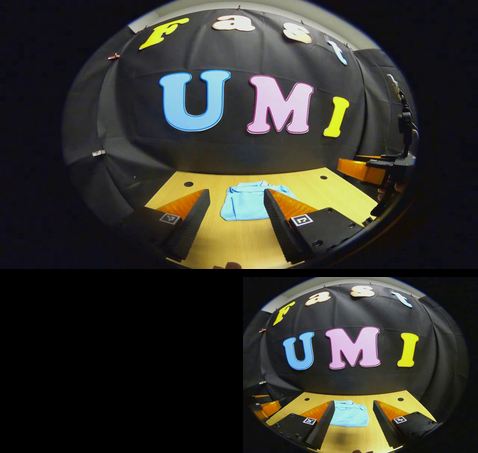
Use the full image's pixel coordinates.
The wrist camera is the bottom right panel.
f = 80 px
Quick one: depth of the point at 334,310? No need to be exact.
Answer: approximately 40 centimeters
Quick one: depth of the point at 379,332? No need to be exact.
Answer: approximately 48 centimeters
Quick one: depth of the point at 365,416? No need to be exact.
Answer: approximately 39 centimeters
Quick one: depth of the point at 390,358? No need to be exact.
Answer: approximately 53 centimeters
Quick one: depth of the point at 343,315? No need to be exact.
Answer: approximately 42 centimeters
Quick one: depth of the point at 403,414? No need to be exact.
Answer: approximately 8 centimeters
